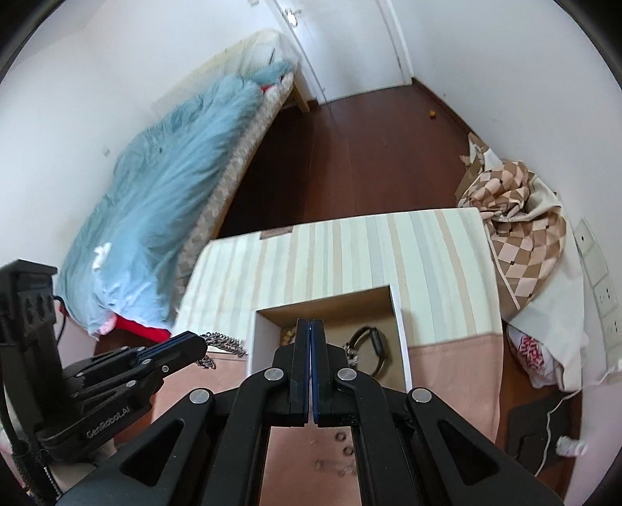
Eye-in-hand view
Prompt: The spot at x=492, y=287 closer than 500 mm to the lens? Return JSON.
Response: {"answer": true}

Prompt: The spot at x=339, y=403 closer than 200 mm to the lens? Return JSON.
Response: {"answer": true}

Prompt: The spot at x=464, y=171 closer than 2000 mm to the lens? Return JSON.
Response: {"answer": true}

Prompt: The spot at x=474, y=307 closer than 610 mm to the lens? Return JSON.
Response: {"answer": true}

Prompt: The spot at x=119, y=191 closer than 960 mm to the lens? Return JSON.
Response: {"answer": false}

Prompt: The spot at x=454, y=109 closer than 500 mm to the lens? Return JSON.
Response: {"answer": false}

